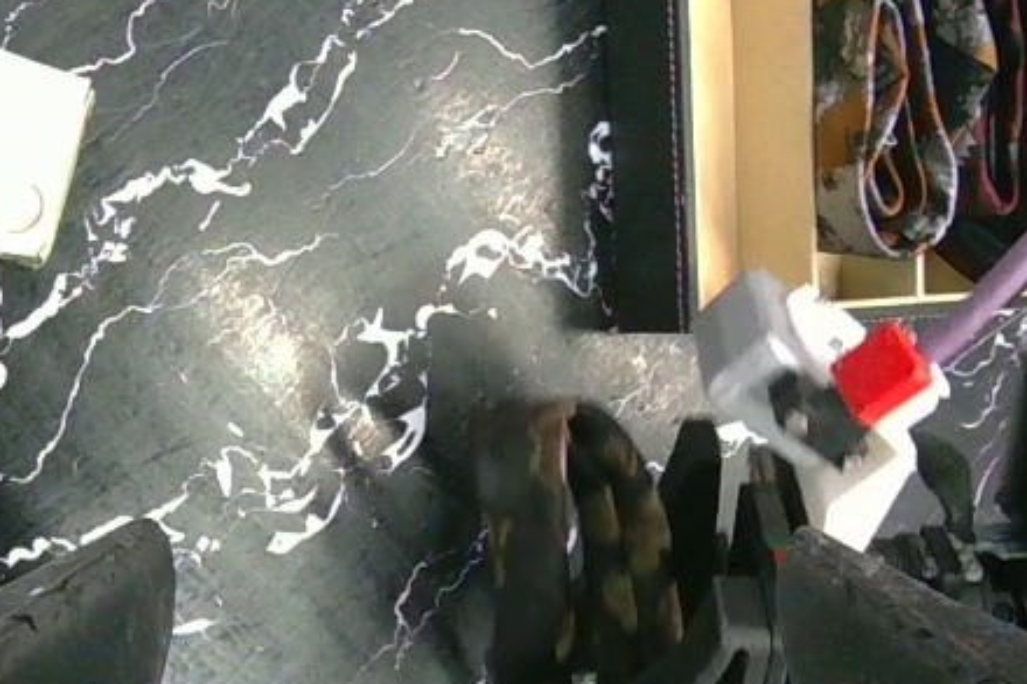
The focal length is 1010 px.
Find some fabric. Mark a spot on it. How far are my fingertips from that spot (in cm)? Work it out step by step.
Where the fingertips would meet: at (471, 550), depth ≈ 14.9 cm
Fabric: at (902, 17), depth ≈ 37.9 cm
Ahead = object depth - fingertip depth = 37.9 - 14.9 = 23.0 cm
Right of the fingertips ≈ 15.9 cm
Down from the fingertips ≈ -17.4 cm
Total distance = √(ahead² + right² + down²) = √(23.0² + 15.9² + (-17.4)²) = 32.9 cm
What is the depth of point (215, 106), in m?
0.343
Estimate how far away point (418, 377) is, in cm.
38.4
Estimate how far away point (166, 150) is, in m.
0.337
